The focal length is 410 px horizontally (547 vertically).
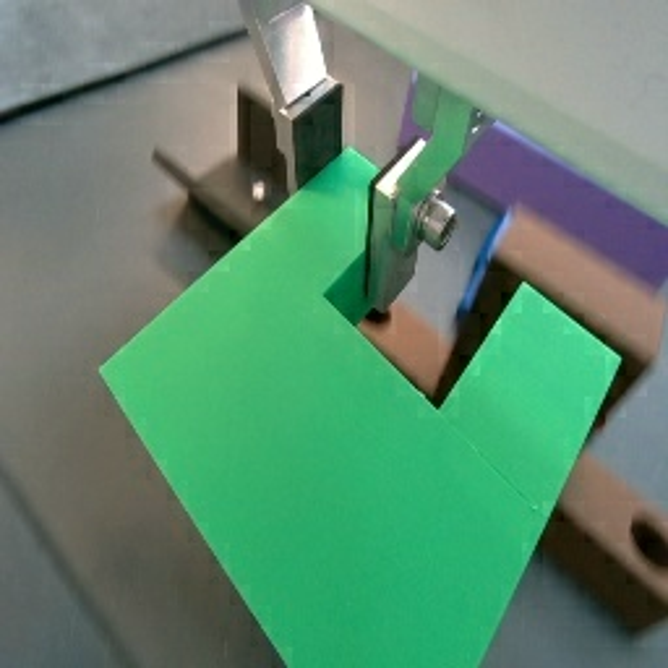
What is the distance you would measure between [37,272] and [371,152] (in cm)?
27.6

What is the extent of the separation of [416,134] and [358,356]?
0.992ft

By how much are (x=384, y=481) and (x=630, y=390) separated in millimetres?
105

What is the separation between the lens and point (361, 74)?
0.47 m

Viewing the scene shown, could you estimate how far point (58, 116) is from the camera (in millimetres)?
341

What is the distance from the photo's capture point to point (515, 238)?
158 millimetres

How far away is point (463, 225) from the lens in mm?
341

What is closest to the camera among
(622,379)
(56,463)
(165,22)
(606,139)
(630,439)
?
(606,139)

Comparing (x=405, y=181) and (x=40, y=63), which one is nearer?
(x=405, y=181)

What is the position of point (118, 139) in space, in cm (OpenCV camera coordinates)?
(-17.3, -12.1, 33.5)

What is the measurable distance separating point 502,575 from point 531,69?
0.08m

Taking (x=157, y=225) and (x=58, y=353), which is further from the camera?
(x=157, y=225)

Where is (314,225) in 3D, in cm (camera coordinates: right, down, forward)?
(-0.4, -2.7, 13.5)

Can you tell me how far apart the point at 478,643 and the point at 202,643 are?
121mm

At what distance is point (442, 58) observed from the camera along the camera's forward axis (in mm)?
72

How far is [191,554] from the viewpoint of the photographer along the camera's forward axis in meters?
0.18

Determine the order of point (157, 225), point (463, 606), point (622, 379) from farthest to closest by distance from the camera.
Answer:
point (157, 225) > point (622, 379) > point (463, 606)

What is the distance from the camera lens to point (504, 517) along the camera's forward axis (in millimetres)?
94

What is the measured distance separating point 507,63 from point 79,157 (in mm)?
342

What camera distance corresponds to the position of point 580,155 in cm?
6.4

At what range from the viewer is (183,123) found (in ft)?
1.19

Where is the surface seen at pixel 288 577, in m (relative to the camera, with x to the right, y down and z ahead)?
(-0.008, 0.040, 0.089)

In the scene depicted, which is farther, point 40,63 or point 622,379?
point 40,63
